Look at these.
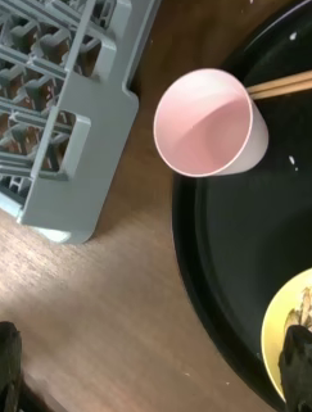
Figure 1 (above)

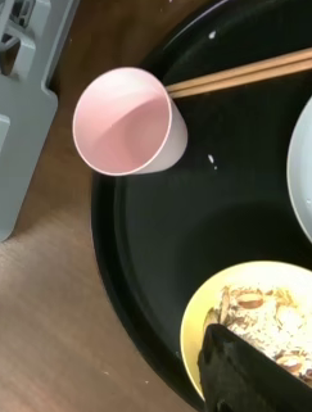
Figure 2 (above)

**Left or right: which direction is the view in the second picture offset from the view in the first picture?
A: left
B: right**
B

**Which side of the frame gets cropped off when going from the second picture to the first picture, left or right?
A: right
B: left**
A

